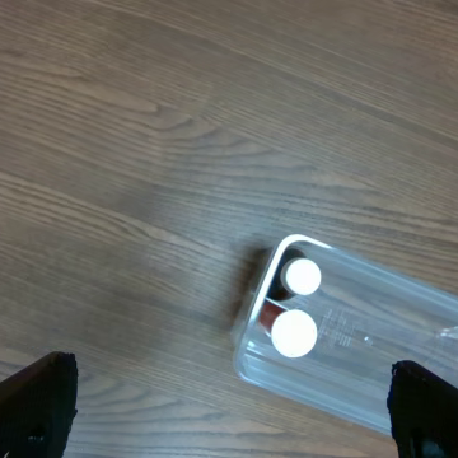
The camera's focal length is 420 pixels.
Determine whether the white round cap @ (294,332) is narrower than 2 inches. yes
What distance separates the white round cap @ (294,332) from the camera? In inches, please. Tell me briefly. Somewhere near 11.9 inches.
